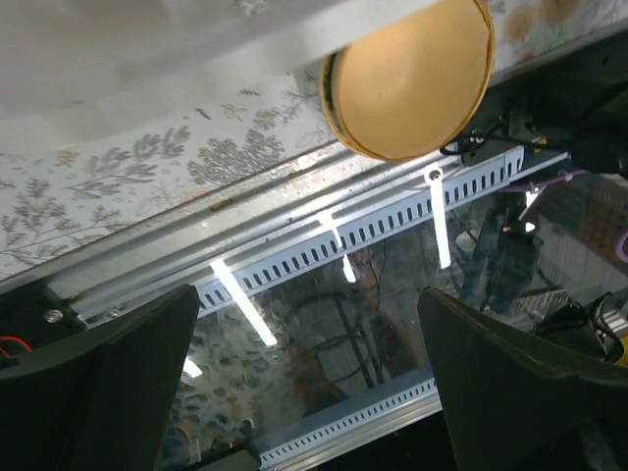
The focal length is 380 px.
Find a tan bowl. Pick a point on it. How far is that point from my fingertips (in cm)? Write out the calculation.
Where the fingertips would meet: pixel (307, 289), depth ≈ 14.9 cm
Tan bowl: pixel (404, 88), depth ≈ 29.3 cm
Ahead = object depth - fingertip depth = 29.3 - 14.9 = 14.4 cm
Right of the fingertips ≈ 7.1 cm
Down from the fingertips ≈ -13.6 cm
Distance = √(ahead² + right² + down²) = √(14.4² + 7.1² + (-13.6)²) = 21.0 cm
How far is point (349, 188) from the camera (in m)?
0.38
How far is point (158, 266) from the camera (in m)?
0.37
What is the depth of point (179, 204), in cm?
33.8
